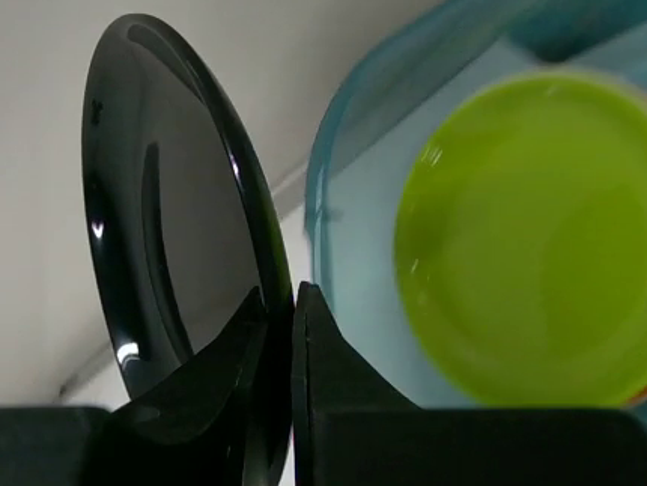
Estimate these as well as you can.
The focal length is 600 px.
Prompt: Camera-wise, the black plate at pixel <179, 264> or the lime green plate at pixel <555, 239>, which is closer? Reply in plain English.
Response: Between the black plate at pixel <179, 264> and the lime green plate at pixel <555, 239>, the one closer to the camera is the black plate.

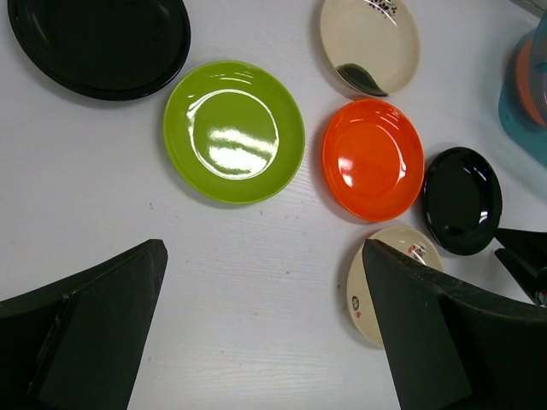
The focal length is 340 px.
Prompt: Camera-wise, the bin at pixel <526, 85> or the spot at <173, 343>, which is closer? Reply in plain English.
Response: Between the bin at pixel <526, 85> and the spot at <173, 343>, the one closer to the camera is the spot at <173, 343>.

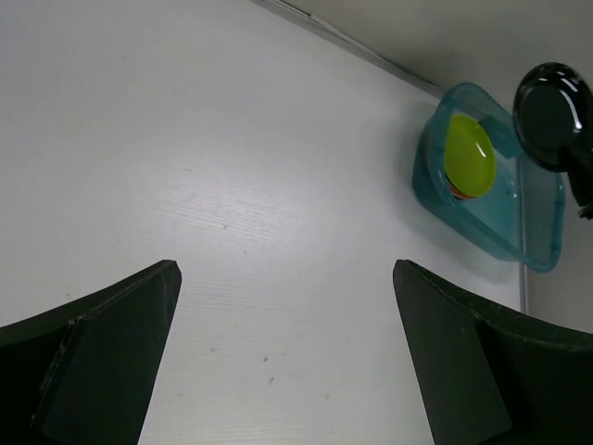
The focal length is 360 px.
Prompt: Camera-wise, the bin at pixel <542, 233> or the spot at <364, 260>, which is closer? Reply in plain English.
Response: Between the bin at pixel <542, 233> and the spot at <364, 260>, the one closer to the camera is the spot at <364, 260>.

